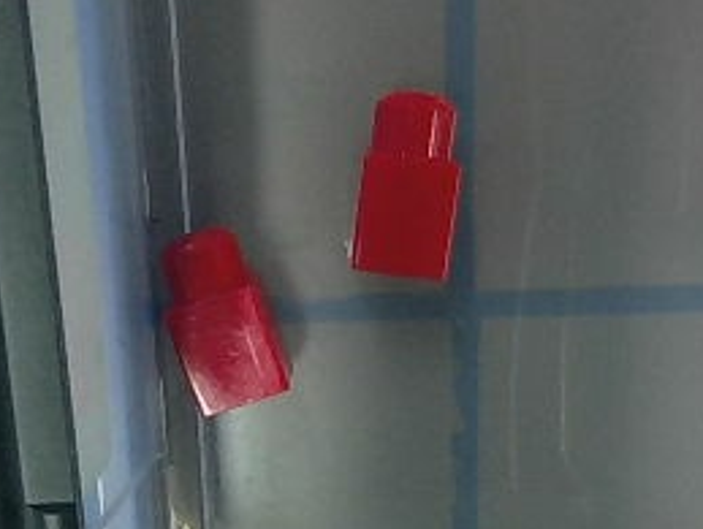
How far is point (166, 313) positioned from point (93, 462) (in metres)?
0.096

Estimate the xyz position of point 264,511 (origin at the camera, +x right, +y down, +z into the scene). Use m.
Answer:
(-0.031, 0.088, 0.442)

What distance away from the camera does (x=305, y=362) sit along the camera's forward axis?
1.432ft

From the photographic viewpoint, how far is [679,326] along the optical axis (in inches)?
17.37

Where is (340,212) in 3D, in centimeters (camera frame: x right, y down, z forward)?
(-0.4, -1.7, 43.1)

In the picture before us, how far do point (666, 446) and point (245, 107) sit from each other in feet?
0.618

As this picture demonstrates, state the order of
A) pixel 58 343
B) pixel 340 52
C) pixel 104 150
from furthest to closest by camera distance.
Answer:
1. pixel 340 52
2. pixel 104 150
3. pixel 58 343

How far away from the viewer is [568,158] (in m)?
0.432

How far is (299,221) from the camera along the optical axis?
43.0 cm

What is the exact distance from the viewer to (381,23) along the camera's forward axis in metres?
0.423

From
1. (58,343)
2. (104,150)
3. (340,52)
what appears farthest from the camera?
(340,52)

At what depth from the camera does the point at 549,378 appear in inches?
17.39

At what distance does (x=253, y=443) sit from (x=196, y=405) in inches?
1.72

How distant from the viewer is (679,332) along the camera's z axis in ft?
1.448

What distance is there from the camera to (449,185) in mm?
393

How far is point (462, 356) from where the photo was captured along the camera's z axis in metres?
0.439

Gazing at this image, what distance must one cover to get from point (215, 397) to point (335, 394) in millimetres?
54

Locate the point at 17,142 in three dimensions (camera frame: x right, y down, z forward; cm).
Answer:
(-6.8, -2.5, 26.0)

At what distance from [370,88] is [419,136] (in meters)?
0.038

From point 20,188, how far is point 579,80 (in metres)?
0.225

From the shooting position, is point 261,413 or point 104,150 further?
point 261,413

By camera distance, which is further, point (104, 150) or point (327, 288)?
point (327, 288)

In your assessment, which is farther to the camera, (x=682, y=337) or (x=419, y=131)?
(x=682, y=337)
